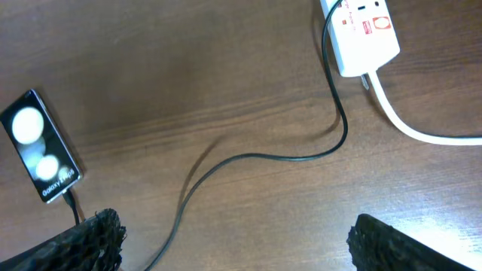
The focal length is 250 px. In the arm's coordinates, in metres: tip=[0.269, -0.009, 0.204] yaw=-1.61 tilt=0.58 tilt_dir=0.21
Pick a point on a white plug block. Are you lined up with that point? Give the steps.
White plug block: pixel (362, 31)
Where the gripper would land: (267, 186)
Offset right in the picture ≈ 0.112 m
Offset up in the picture ≈ 0.180 m
Picture right, in the arm's axes = (cos(yaw), sin(yaw)) = (cos(-1.61), sin(-1.61)) = (-0.039, -0.999)
Picture up, in the arm's axes = (-sin(yaw), cos(yaw)) = (0.999, -0.039)
Move = offset right × picture right + offset up × picture up = 0.112 × (-0.039, -0.999) + 0.180 × (0.999, -0.039) = (0.175, -0.119) m
Goal = tip + move = (0.269, -0.009) + (0.175, -0.119) = (0.444, -0.128) m
Length of the move = √(0.175² + (-0.119)²) = 0.212 m
Lined up (within 0.02 m)? 0.212 ≥ 0.02, so no
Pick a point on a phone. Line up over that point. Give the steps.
Phone: pixel (25, 119)
Where the gripper would land: (267, 186)
Offset right in the picture ≈ -0.362 m
Offset up in the picture ≈ 0.092 m
Picture right, in the arm's axes = (cos(yaw), sin(yaw)) = (cos(-1.61), sin(-1.61)) = (-0.039, -0.999)
Picture up, in the arm's axes = (-sin(yaw), cos(yaw)) = (0.999, -0.039)
Move = offset right × picture right + offset up × picture up = -0.362 × (-0.039, -0.999) + 0.092 × (0.999, -0.039) = (0.106, 0.358) m
Goal = tip + move = (0.269, -0.009) + (0.106, 0.358) = (0.375, 0.349) m
Length of the move = √(0.106² + 0.358²) = 0.373 m
Already lined up (within 0.02 m)? 0.373 ≥ 0.02, so no
